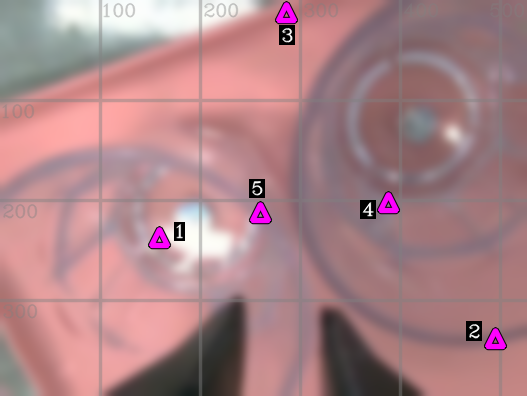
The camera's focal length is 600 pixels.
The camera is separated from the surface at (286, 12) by 0.20 metres.
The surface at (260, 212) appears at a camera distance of 0.22 metres.
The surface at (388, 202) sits 0.22 metres from the camera.
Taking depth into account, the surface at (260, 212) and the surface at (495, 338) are 0.11 metres apart.
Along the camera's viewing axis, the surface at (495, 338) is 0.23 metres out.
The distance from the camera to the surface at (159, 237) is 0.23 metres.
